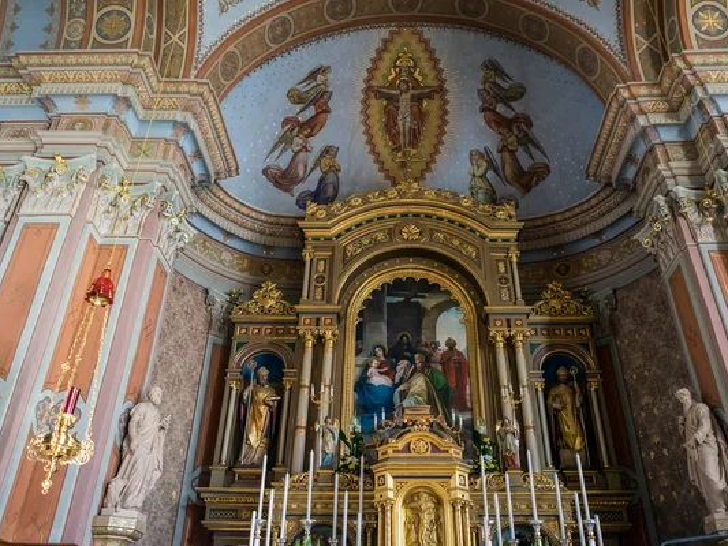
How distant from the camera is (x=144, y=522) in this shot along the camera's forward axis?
254 inches

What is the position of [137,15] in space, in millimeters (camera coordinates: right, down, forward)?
(-3190, -3625, 8780)

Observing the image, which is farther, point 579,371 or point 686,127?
point 579,371

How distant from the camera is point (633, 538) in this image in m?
8.38

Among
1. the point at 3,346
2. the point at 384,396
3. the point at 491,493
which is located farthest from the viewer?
the point at 384,396

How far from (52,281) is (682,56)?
26.7 feet

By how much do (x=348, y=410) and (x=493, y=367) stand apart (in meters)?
2.29

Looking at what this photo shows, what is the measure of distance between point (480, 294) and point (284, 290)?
3.43 meters

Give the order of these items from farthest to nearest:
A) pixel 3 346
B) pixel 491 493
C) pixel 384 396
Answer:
pixel 384 396, pixel 491 493, pixel 3 346

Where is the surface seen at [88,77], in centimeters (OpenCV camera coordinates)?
(-352, -250, 797)

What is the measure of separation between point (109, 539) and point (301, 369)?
383 centimetres

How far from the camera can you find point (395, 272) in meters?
10.3

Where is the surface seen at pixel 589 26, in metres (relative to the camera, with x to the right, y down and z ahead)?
(3.48, -3.80, 9.47)

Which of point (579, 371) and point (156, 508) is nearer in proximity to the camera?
point (156, 508)

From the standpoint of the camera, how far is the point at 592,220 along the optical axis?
10637mm

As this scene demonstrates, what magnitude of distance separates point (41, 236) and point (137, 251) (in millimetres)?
1023

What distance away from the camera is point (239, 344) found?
9856 millimetres

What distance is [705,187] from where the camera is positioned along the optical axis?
7518 millimetres

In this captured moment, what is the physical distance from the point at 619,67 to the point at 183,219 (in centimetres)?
662

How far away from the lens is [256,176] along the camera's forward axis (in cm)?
1147

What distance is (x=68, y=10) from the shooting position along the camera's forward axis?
8793 mm

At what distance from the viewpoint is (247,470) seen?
8.81 m

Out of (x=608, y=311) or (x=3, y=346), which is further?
(x=608, y=311)
